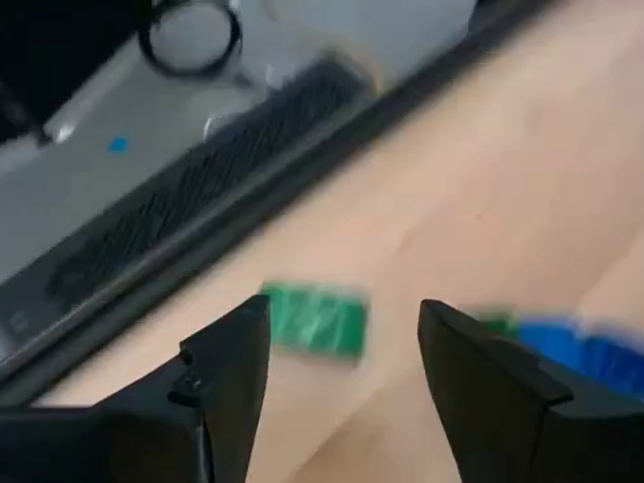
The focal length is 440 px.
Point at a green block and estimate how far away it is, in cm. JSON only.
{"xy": [317, 313], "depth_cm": 22.5}
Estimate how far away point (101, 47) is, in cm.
125.1
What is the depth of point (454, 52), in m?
0.301
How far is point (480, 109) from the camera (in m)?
0.303
